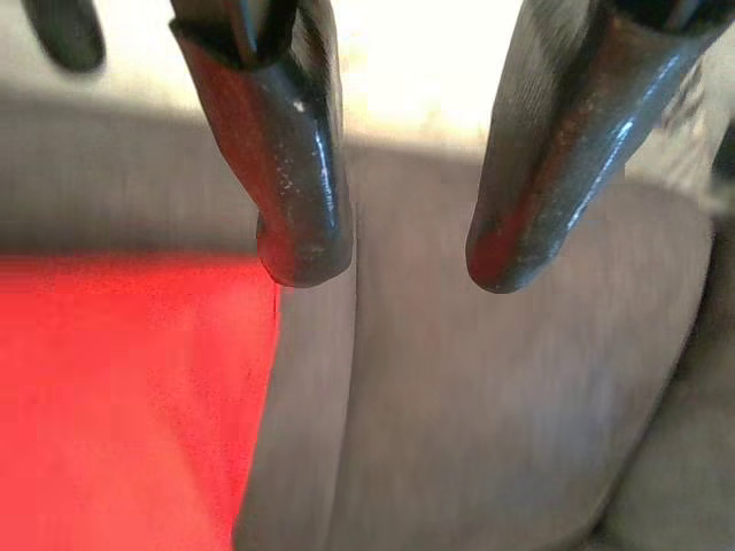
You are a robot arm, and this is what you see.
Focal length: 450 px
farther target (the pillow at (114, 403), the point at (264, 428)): the point at (264, 428)
